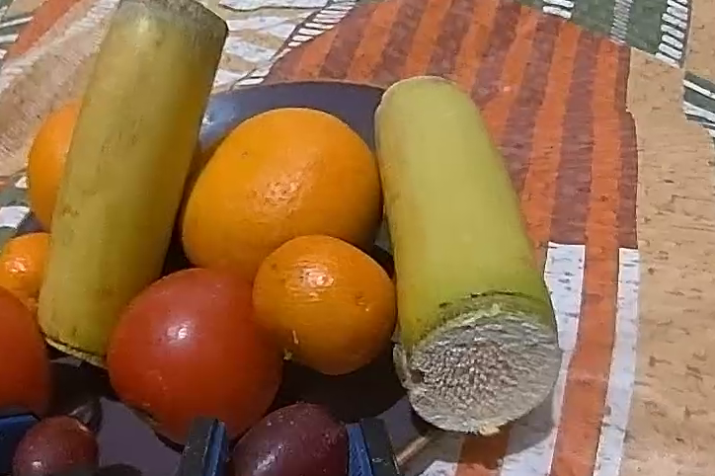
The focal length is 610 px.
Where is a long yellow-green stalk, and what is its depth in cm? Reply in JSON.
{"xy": [476, 320], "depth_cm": 11.6}
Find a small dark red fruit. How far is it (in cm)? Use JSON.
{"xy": [59, 445], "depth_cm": 13.4}
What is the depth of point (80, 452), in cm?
13.6
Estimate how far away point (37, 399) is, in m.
0.157
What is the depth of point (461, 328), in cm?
11.7
